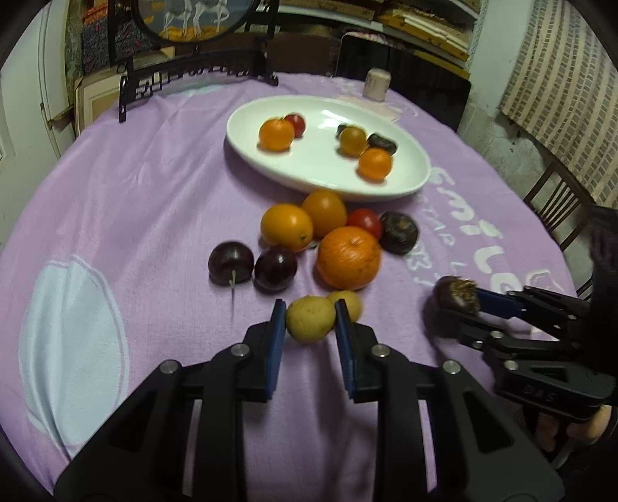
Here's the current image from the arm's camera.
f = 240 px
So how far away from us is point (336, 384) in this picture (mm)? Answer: ~121 millimeters
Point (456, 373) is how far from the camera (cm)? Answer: ~5.6 centimeters
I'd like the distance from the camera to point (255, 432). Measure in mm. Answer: ~95 millimeters
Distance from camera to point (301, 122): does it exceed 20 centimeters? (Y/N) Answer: Y
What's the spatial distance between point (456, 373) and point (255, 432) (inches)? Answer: ~4.1 inches
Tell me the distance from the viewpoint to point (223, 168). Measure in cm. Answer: ~22.5 centimeters
